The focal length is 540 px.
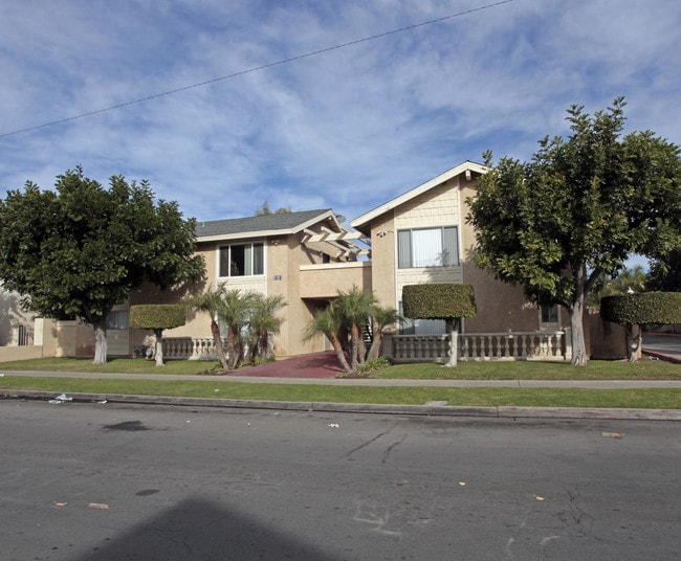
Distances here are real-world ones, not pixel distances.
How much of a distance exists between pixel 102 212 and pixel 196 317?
6.11 m

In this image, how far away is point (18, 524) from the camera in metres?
4.68

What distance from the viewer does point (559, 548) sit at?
3.98 m

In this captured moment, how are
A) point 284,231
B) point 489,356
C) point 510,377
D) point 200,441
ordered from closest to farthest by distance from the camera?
point 200,441 → point 510,377 → point 489,356 → point 284,231

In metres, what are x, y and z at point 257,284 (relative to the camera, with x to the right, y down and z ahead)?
(-3.47, 0.15, 22.42)

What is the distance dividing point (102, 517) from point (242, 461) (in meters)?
2.21

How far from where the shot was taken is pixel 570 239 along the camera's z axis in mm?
14172

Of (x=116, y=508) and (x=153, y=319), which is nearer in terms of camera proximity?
(x=116, y=508)

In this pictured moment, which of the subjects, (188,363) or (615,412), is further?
(188,363)

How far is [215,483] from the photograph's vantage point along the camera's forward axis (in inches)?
231

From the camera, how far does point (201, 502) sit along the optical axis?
5.20 m

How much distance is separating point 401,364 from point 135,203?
12.0 m

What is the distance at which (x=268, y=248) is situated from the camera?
22406 millimetres

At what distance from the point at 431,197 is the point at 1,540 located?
17.8 metres

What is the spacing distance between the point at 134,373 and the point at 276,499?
47.3 ft

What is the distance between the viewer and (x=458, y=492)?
17.6 feet

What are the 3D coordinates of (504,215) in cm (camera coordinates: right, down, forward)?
(449, -179, 1473)

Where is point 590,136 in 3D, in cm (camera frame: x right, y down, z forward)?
(644, -371, 1388)

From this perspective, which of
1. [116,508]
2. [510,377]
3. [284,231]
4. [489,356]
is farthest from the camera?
[284,231]

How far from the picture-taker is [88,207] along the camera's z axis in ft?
64.1

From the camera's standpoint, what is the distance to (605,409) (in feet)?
30.8

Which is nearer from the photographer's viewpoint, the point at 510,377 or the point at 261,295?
the point at 510,377

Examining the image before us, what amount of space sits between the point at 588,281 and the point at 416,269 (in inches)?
246
